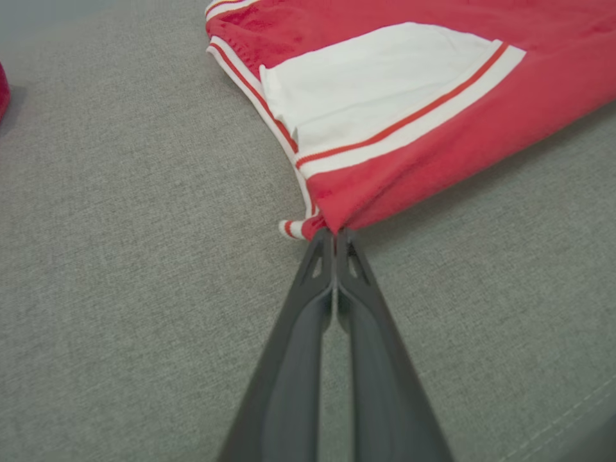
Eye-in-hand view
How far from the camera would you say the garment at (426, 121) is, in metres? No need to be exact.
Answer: 0.15m
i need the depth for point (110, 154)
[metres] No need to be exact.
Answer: 0.19m
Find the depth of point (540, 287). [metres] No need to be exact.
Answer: 0.14m
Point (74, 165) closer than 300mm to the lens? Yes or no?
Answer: yes
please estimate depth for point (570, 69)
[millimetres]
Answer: 165mm
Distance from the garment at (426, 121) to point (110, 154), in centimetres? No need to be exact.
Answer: 18cm
